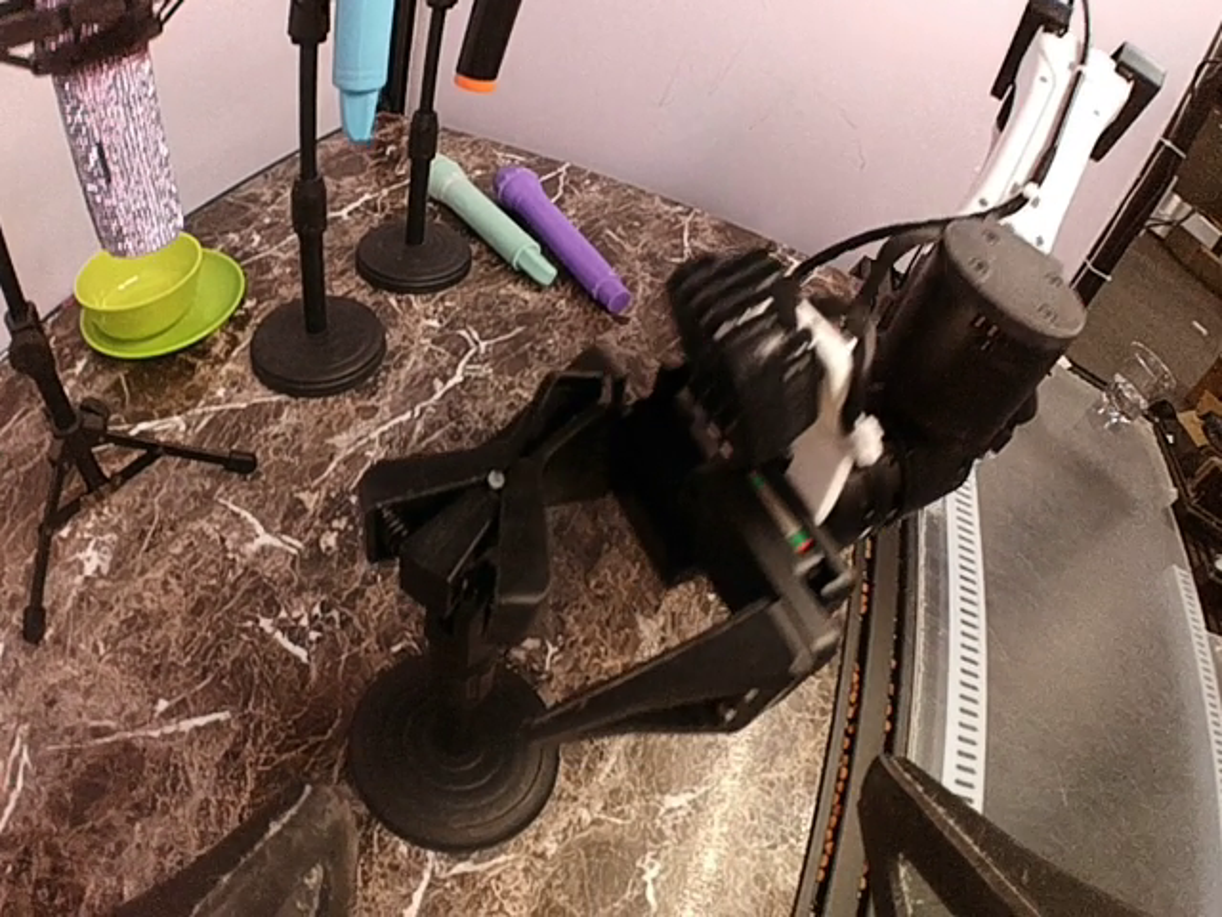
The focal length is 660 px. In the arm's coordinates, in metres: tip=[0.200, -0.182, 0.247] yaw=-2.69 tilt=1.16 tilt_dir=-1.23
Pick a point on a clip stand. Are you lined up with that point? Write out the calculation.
Clip stand: at (316, 358)
Where the gripper would land, going straight down: (495, 897)
Gap right in the image ≈ -0.163 m
Gap up in the image ≈ 0.337 m
Image right, in the arm's axes = (cos(yaw), sin(yaw)) = (cos(-2.69), sin(-2.69)) = (-0.900, -0.436)
Image up, in the arm's axes = (-sin(yaw), cos(yaw)) = (0.436, -0.900)
Move = gap right · image right + gap up · image up = -0.163 · (-0.900, -0.436) + 0.337 · (0.436, -0.900) = (0.294, -0.232) m
Target = tip + move = (0.200, -0.182) + (0.294, -0.232) = (0.494, -0.414) m
Length of the move = √(0.294² + (-0.232)²) = 0.375 m
Lined up (within 0.02 m)? 0.375 ≥ 0.02, so no
